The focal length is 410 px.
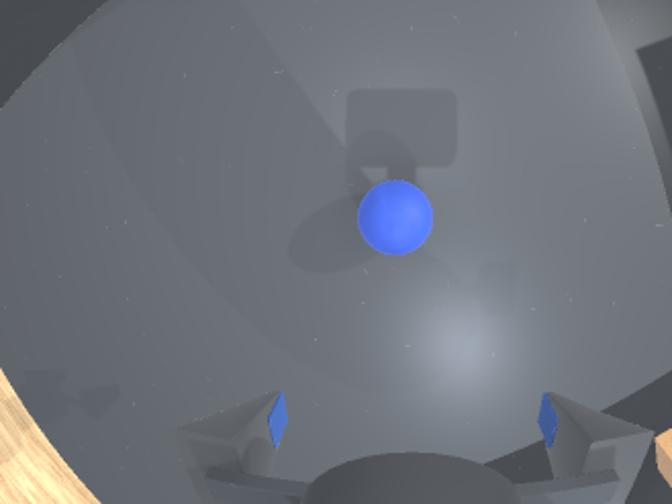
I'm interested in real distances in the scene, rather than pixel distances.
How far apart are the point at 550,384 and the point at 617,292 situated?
0.14 meters

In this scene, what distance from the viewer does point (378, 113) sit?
0.36 metres

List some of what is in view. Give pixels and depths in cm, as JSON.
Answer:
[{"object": "ball", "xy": [395, 217], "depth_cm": 32.1}]

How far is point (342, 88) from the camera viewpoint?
1.187 feet

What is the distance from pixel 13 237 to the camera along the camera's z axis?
481 mm

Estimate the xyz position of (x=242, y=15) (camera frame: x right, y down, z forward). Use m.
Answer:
(-0.104, -0.234, 0.355)

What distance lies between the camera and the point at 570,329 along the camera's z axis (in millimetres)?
393

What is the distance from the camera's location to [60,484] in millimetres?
575

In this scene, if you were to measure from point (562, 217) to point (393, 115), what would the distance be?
19.9 centimetres

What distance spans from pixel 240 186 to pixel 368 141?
13.8 cm

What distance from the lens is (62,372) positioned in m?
0.53

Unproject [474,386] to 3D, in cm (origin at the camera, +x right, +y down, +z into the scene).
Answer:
(15.3, 15.7, 42.8)

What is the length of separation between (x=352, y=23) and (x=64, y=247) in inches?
17.78

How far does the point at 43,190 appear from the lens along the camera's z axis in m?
0.45

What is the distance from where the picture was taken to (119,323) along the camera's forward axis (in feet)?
1.57
